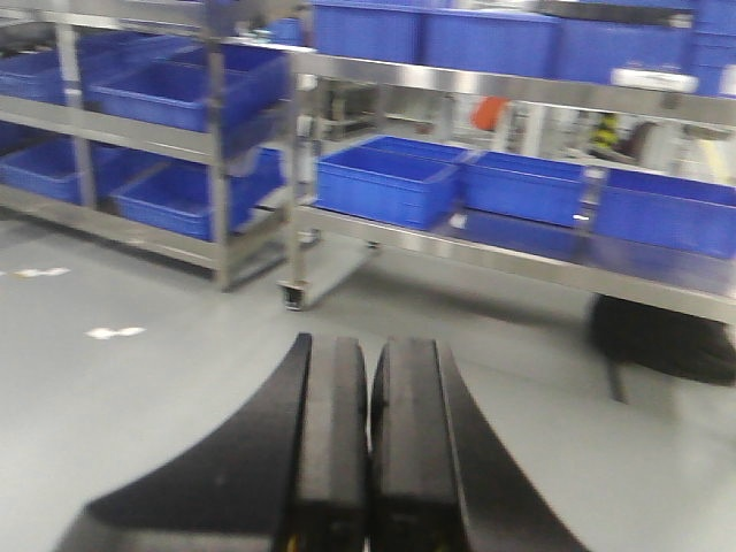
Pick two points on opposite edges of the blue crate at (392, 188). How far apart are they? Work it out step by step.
Physical span: about 49.1 cm
Edge pixels: (318, 175), (453, 199)
Span in the image = sqrt((453 - 318)^2 + (199 - 175)^2) = 137 px
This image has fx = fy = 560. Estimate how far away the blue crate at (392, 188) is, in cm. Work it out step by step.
Distance from the camera = focal length * physical span / span in the image = 560 * 49.1 / 137 = 200.7 cm
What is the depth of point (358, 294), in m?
2.09
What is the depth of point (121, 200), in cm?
223.1
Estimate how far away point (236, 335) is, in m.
1.80
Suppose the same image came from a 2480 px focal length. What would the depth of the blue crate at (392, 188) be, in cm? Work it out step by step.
Distance from the camera = focal length * physical span / span in the image = 2480 * 49.1 / 137 = 888.8 cm
